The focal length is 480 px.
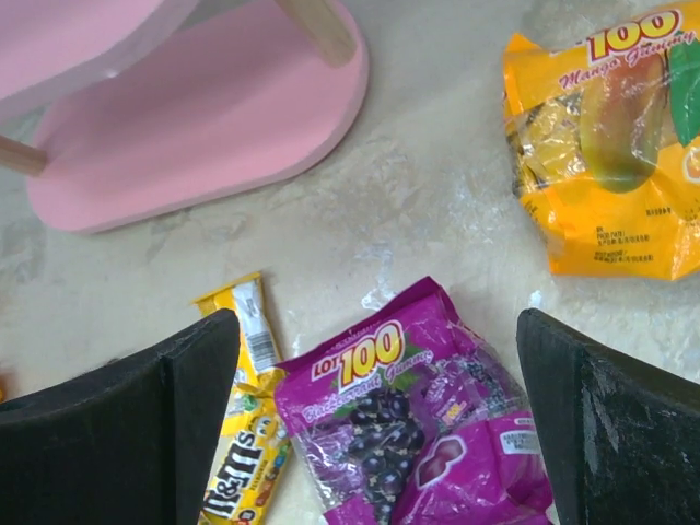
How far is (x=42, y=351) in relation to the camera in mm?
511

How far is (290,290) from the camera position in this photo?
1.314ft

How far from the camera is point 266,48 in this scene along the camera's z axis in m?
0.425

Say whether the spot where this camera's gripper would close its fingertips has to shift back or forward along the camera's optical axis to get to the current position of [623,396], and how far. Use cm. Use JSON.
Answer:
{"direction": "back", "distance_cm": 6.8}

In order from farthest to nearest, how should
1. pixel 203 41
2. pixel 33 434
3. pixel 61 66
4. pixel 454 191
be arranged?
pixel 203 41 → pixel 454 191 → pixel 61 66 → pixel 33 434

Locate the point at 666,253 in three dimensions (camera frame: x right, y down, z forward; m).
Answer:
(0.176, -0.005, 0.250)

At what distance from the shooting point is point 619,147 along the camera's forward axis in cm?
25.4

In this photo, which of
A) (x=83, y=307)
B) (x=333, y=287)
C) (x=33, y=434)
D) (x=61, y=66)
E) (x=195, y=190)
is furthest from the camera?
(x=83, y=307)

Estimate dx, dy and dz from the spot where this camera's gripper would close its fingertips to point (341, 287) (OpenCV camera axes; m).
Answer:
(-0.015, 0.002, 0.232)

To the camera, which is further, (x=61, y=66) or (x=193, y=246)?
(x=193, y=246)

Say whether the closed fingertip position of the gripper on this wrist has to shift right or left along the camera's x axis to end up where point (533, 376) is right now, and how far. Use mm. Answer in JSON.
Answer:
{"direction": "right", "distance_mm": 43}

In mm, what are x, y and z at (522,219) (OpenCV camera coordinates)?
(123, -31, 332)

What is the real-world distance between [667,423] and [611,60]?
0.825ft

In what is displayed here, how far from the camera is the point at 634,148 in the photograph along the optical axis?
0.250 m

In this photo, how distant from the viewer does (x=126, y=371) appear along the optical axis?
0.096m

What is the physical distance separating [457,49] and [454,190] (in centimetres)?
12.0

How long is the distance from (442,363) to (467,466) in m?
0.061

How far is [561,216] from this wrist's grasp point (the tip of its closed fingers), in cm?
17.1

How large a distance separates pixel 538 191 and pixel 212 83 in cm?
31.4

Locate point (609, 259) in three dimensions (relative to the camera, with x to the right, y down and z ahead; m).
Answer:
(0.147, -0.002, 0.258)

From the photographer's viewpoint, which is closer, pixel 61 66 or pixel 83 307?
pixel 61 66

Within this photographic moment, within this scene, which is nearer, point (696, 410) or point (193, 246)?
point (696, 410)

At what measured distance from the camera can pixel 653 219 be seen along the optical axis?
25.0 centimetres

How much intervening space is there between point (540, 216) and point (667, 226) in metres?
0.068

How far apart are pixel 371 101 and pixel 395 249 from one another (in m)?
0.133

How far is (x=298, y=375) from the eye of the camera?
0.318m

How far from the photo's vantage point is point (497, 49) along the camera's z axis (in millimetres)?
365
